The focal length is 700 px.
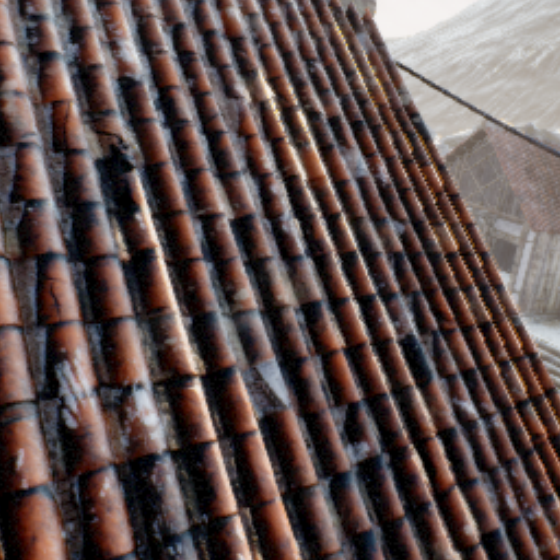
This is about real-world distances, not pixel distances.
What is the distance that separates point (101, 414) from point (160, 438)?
0.19 meters

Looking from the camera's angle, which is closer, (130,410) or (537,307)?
(130,410)

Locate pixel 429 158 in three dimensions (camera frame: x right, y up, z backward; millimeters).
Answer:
(996, 809, -4459)

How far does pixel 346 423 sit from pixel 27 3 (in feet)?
6.79

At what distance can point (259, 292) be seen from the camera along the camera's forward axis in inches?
114

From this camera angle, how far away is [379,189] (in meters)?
3.86

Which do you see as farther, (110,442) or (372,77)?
(372,77)

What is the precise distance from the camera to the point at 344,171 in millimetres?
3611

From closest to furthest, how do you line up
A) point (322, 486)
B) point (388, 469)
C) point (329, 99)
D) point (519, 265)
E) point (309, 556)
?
point (309, 556)
point (322, 486)
point (388, 469)
point (329, 99)
point (519, 265)

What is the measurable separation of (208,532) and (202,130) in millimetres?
1666

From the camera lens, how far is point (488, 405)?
3483 millimetres

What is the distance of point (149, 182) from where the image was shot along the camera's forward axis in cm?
279

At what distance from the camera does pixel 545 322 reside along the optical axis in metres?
22.8

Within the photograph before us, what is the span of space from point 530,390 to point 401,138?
5.43ft

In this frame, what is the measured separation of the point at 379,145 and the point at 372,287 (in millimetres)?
1154

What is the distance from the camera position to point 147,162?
2.81m

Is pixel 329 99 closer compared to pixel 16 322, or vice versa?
pixel 16 322

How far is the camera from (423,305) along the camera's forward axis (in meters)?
3.52

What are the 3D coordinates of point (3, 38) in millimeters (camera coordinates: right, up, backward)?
(-981, 881, -2552)

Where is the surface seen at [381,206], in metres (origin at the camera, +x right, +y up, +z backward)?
(0.55, 0.40, -3.69)

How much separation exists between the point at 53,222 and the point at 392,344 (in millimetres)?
1574

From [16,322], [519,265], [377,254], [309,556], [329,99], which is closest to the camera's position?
[16,322]

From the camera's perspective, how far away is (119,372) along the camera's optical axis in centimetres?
230
